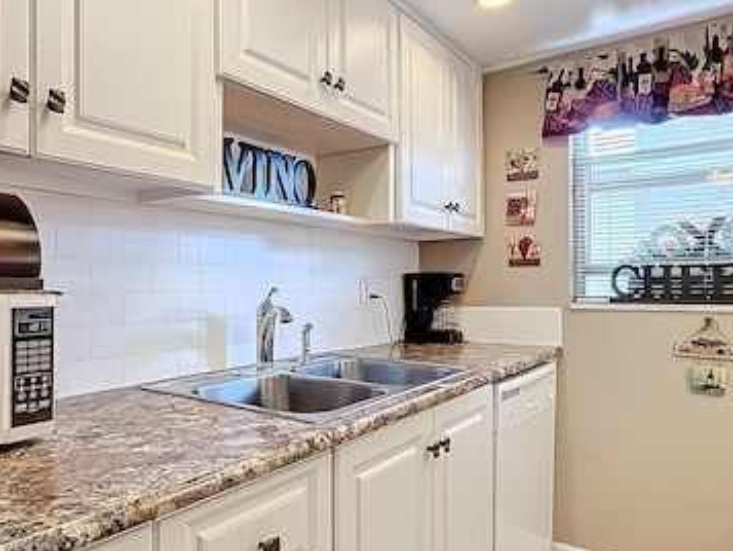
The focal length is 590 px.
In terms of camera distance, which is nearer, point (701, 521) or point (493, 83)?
point (701, 521)

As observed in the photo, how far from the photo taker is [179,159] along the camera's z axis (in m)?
1.30

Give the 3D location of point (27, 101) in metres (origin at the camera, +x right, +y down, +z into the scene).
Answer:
(-0.60, -0.31, 1.00)

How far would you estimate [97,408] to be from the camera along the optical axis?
1.27 meters

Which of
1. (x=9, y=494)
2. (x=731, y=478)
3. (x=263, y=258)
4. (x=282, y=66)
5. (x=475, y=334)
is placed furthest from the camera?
(x=475, y=334)

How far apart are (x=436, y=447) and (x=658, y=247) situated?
59.3 inches

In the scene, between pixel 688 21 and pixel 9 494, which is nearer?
pixel 9 494

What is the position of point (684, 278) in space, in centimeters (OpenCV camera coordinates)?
(122, 2, 251)

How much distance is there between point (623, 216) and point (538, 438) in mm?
987

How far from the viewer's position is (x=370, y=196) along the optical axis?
7.08 feet

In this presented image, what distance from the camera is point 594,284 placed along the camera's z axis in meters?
2.69

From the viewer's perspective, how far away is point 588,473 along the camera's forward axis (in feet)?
8.63

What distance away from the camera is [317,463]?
1121mm

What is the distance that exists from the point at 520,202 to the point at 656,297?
0.68 meters

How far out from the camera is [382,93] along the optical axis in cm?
204

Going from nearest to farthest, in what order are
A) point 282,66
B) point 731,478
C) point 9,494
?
point 9,494 → point 282,66 → point 731,478

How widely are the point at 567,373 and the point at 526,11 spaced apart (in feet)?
4.77

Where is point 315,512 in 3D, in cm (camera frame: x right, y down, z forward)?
(-10, 46, 111)

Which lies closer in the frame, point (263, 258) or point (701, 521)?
point (263, 258)

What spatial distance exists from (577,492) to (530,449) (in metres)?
0.52

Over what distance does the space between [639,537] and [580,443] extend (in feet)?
1.37

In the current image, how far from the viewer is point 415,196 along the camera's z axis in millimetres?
2257

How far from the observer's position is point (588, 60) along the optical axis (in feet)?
8.76
